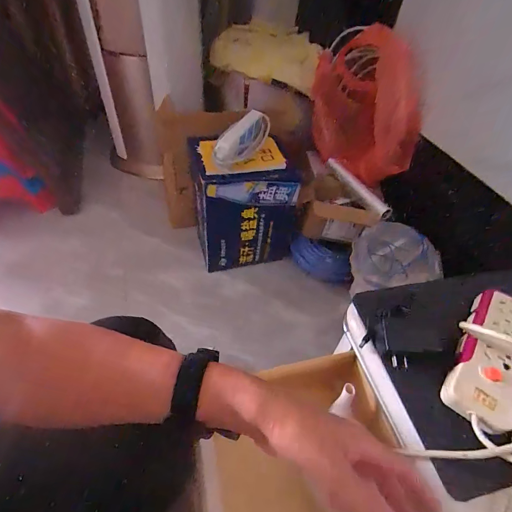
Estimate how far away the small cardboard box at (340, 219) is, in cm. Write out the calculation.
Opposite edges: (306, 209), (379, 220)
Actual size ≈ 20.8 cm
Size in the image = √((379 - 306)² + (220 - 209)²) = 74 px
Focal length ≈ 320 px
Depth = focal length × actual size / size in the image = 320 × 20.8 / 74 = 89.9 cm
